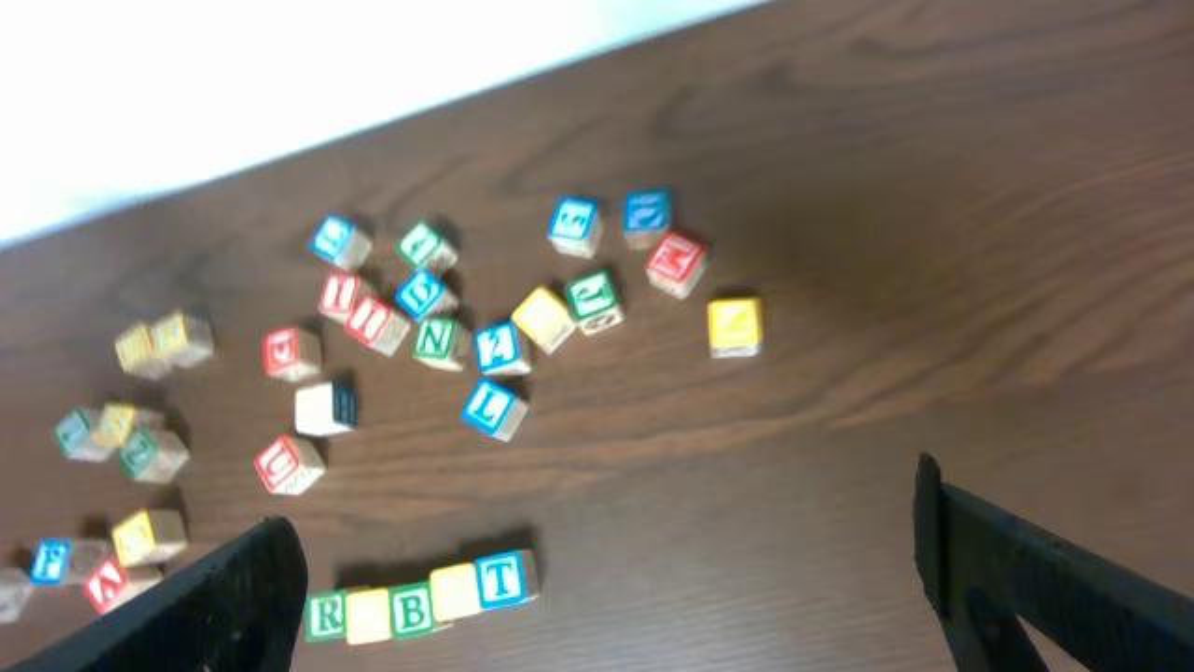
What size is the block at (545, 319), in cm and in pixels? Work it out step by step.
Actual span ≈ 3.8 cm
Opposite edges: (526, 300), (564, 339)
Span in the image = sqrt((564 - 526)^2 + (339 - 300)^2) = 54 px
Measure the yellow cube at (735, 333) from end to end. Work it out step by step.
Actual span ≈ 3.6 cm
Opposite edges: (733, 298), (737, 354)
Span in the image = sqrt((737 - 733)^2 + (354 - 298)^2) = 56 px
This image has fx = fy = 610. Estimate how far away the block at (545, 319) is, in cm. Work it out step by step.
Distance from the camera = focal length * actual span / span in the image = 610 * 3.8 / 54 = 42.9 cm
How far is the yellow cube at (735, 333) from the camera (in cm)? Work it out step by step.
Distance from the camera = focal length * actual span / span in the image = 610 * 3.6 / 56 = 39.2 cm
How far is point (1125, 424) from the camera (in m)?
0.354
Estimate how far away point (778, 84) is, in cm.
47.6
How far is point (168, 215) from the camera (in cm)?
57.4
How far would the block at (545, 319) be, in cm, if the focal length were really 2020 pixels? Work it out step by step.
Distance from the camera = focal length * actual span / span in the image = 2020 * 3.8 / 54 = 142.1 cm
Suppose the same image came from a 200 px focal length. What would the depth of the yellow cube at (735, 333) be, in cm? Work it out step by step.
Distance from the camera = focal length * actual span / span in the image = 200 * 3.6 / 56 = 12.9 cm
